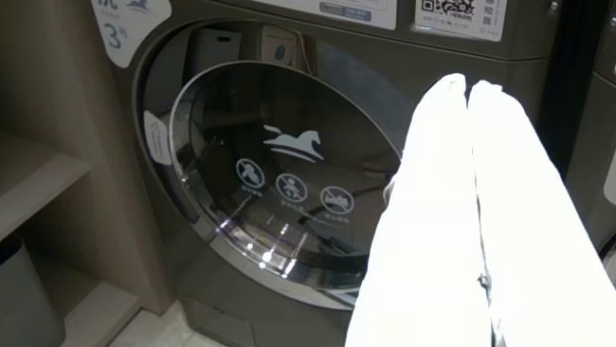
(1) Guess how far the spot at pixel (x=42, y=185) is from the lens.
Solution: 1.219 meters
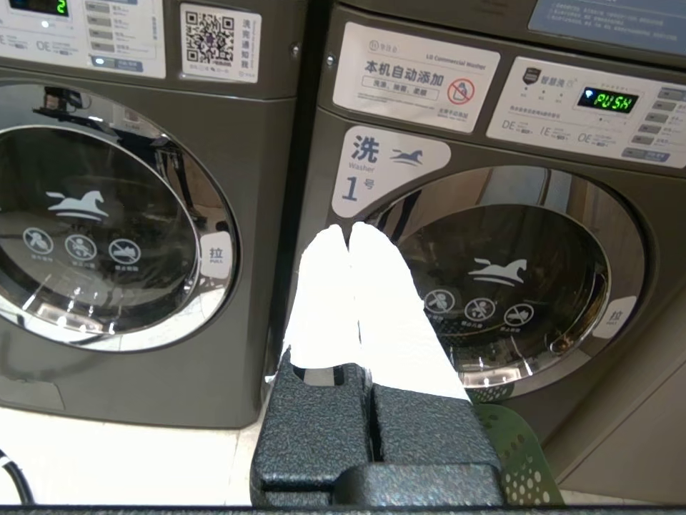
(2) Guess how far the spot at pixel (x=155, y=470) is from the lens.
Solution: 1.038 meters
